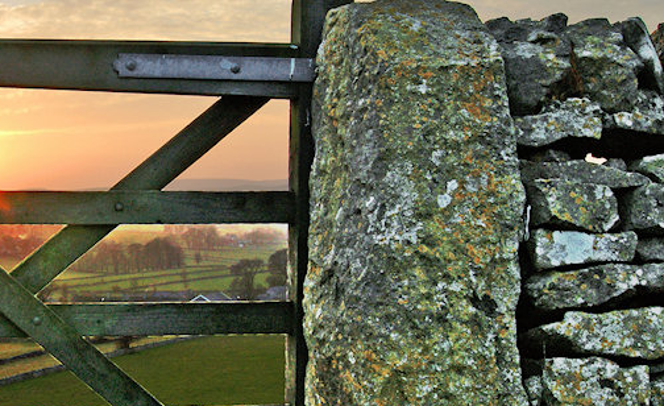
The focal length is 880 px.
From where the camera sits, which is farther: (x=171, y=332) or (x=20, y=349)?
(x=20, y=349)

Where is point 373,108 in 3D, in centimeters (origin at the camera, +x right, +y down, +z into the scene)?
(19, -46, 442)

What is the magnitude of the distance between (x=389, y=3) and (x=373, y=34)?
0.91ft

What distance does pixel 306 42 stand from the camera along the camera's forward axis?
4977 mm

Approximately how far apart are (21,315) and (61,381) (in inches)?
133

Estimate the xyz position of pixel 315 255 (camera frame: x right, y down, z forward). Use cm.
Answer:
(-10, 28, 469)

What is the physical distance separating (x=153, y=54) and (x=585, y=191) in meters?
2.35

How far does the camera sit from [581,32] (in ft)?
16.5

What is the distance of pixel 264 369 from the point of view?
7480mm

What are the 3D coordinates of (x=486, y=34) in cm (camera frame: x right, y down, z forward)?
(77, -85, 468)

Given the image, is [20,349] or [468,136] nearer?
[468,136]

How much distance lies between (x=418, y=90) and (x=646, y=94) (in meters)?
1.37

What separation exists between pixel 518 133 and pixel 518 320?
37.9 inches

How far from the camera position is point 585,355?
4.62m

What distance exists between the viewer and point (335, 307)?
176 inches

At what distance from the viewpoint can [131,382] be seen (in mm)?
4739

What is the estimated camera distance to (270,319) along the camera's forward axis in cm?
492

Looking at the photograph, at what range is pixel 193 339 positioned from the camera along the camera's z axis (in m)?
8.52

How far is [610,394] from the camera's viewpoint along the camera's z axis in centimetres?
457

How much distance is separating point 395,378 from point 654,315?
4.57 ft
